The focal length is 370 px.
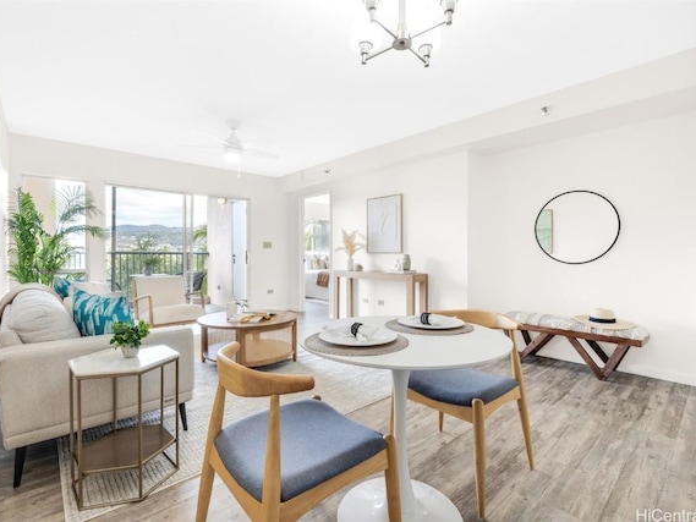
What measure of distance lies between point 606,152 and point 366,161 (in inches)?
108

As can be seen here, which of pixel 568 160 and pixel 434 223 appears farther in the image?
pixel 434 223

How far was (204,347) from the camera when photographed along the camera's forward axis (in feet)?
11.8

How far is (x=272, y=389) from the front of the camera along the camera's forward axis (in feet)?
3.26

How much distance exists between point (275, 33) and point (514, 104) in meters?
2.33

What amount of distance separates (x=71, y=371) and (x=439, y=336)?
1660 millimetres

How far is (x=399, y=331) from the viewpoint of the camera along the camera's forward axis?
1627 mm

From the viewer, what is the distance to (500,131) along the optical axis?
363cm

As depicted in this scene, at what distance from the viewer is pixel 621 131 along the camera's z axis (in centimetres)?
337

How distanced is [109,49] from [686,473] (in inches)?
169

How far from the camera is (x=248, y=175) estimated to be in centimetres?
640

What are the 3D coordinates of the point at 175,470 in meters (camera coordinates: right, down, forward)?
(-0.87, 1.05, 1.83)

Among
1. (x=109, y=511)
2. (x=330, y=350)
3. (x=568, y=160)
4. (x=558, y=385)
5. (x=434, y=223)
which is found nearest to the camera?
(x=330, y=350)

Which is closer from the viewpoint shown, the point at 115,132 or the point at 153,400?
the point at 153,400

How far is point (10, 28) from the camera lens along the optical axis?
2.35 meters

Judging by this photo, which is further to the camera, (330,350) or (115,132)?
(115,132)

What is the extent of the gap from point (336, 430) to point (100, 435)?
1.70 meters

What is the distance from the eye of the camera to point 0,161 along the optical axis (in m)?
3.01

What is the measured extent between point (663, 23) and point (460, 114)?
1673 millimetres

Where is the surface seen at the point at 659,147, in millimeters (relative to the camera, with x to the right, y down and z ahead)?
(2688, -981, 3181)

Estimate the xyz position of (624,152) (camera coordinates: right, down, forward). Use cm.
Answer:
(252, -99, 336)

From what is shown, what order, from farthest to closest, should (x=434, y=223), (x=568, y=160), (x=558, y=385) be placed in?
(x=434, y=223) > (x=568, y=160) > (x=558, y=385)

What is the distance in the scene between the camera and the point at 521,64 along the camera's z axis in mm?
2790
